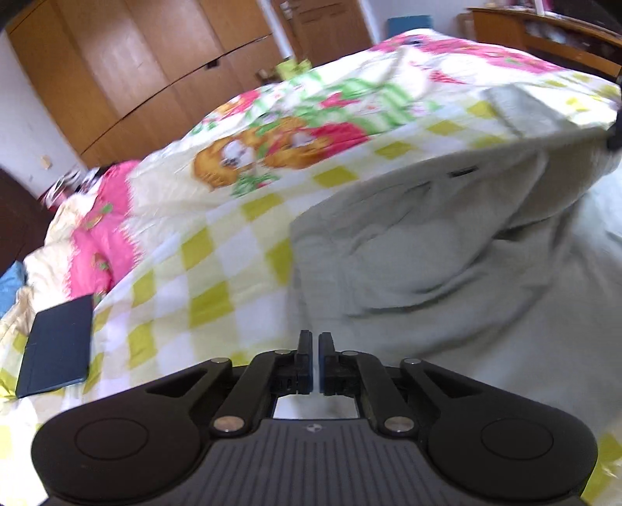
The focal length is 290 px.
Input: Looking at this photo, would you say the point at (x=242, y=87) is nearer to the camera than the point at (x=462, y=109)?
Output: nope
Input: How far from the camera would you say the point at (x=294, y=289) is? Round it. Tell me briefly.
Output: Approximately 11 inches.
Input: Let me know whether the point at (x=341, y=150) is farther from the camera than 9 inches.
Output: yep
